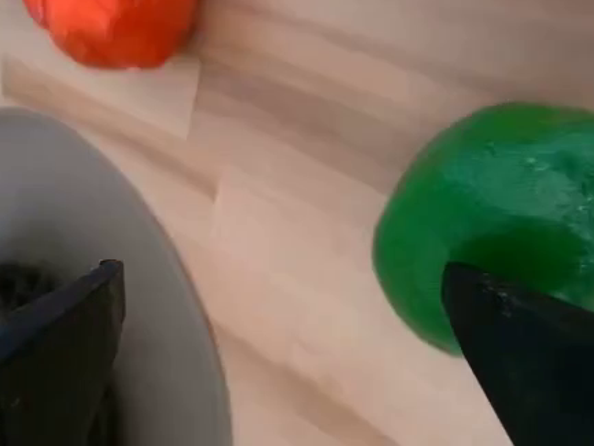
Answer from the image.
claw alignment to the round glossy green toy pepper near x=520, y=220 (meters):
right: 0.053, up: 0.016
